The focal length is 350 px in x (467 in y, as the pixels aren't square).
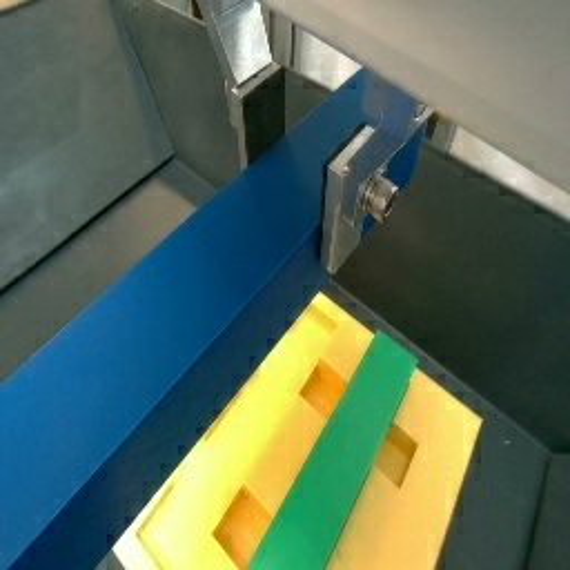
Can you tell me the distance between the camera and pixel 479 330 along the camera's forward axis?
12.96 inches

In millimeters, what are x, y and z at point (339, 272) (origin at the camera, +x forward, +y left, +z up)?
(411, -72, 11)

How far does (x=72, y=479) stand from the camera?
8.4 centimetres

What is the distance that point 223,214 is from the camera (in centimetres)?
12.6

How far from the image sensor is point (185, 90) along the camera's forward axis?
1.515ft

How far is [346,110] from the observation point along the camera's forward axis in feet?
0.51

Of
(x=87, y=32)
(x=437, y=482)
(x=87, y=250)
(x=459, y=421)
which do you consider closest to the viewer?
(x=437, y=482)

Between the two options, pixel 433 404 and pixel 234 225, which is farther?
pixel 433 404

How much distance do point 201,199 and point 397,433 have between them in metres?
0.34

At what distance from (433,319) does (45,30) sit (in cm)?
53.7

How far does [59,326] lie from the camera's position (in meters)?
0.38

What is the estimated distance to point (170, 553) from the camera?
0.23m

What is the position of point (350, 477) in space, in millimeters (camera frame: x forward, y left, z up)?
(233, -49, -98)

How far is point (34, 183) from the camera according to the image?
1.380 ft

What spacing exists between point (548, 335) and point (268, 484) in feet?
0.83

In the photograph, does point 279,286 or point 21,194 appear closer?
point 279,286

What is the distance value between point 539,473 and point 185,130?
0.51 m

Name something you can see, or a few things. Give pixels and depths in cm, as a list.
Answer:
- bar (201, 301): 10.8 cm
